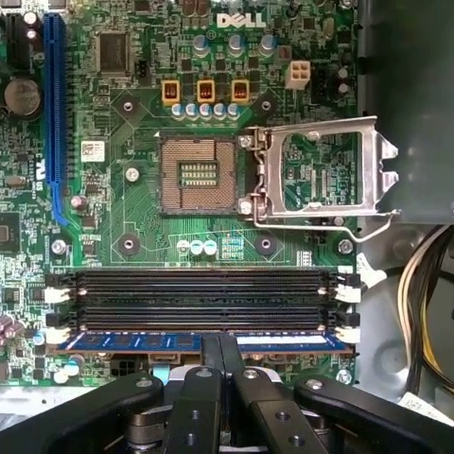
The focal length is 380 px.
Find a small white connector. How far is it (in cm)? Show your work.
Location: (298, 75)
Edges: (297, 61), (297, 89)
Span in the image = 89 - 61 = 28 px
Actual span: about 1.4 cm
Distance from the camera = focal length * actual span / span in the image = 380 * 1.4 / 28 = 19.0 cm
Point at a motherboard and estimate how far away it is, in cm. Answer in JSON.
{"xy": [98, 136], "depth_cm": 20.4}
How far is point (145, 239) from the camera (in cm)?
20.5
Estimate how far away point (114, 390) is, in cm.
10.4
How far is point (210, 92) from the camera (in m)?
0.197
